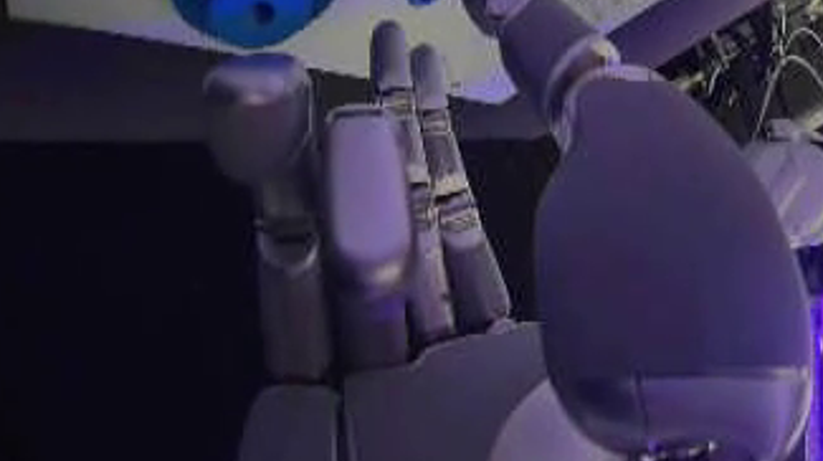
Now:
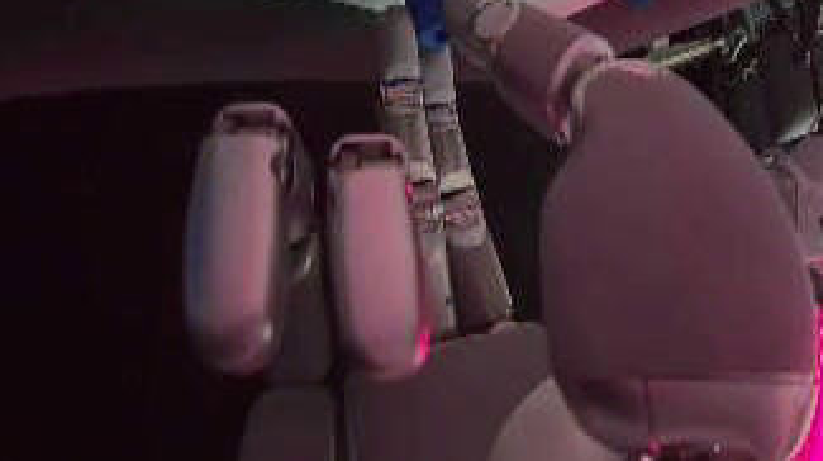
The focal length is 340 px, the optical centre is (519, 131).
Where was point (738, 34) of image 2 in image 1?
[712, 66]
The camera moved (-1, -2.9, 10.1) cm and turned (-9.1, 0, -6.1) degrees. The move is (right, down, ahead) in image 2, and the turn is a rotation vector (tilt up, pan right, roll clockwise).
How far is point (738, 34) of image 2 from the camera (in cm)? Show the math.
Same point in image 1: (712, 66)
Lens distortion: too large to triangulate
Depth ~ 119.5 cm
